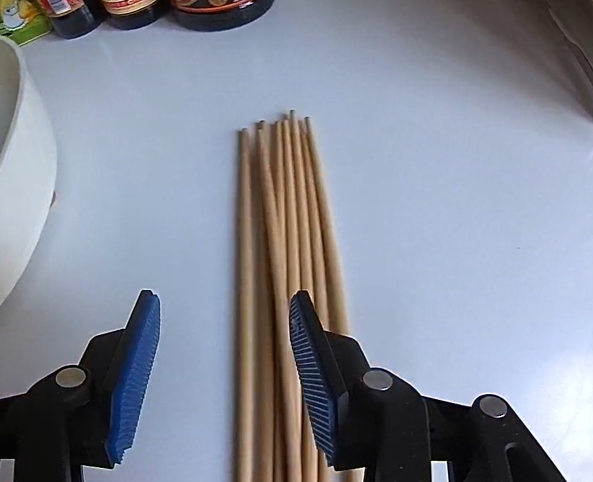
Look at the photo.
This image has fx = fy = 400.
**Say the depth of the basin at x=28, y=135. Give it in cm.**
19.9

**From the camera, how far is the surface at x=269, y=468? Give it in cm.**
18.5

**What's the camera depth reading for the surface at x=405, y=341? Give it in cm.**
21.2

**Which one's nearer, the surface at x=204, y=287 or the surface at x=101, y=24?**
surface at x=204, y=287

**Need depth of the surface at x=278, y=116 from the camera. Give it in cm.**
27.1

